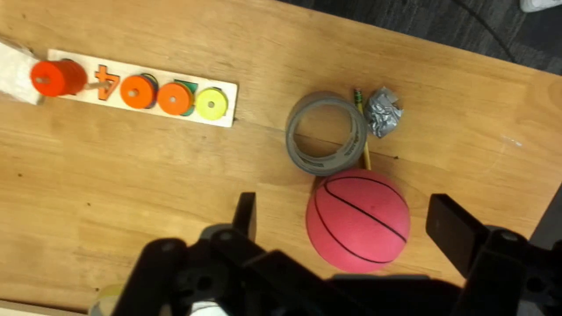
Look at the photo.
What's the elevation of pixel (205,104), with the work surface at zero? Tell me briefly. Its height is 2.0 cm.
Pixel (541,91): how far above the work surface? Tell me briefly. Its height is 0.0 cm.
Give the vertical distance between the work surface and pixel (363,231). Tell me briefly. It's 11.1 cm up.
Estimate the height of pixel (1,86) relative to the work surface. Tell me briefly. Its height is 2.0 cm.
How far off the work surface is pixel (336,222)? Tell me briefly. It's 10.1 cm up.
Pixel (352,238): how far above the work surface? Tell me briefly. It's 11.0 cm up.
